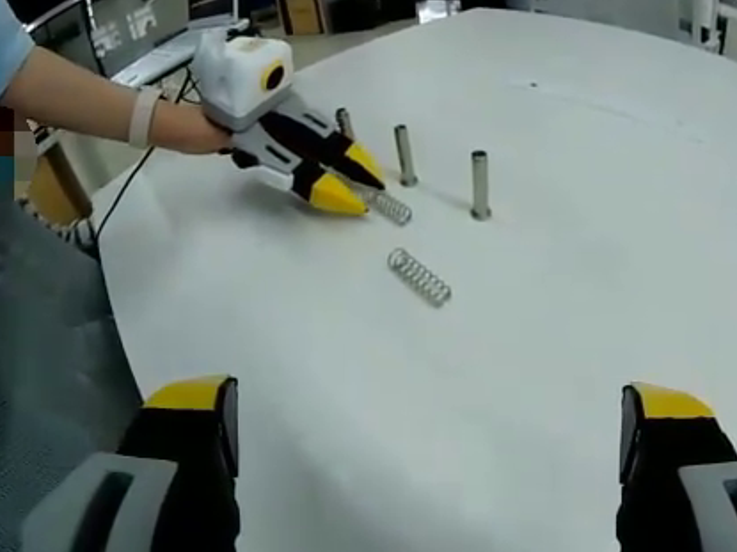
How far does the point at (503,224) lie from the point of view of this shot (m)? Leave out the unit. 0.282
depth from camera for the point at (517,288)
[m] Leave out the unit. 0.239
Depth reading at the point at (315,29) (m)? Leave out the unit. 4.148
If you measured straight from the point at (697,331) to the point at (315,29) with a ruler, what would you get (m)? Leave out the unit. 5.217
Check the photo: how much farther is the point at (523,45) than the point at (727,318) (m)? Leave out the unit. 0.432
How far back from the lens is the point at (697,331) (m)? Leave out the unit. 0.176
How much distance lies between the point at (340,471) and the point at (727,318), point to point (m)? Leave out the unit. 0.268
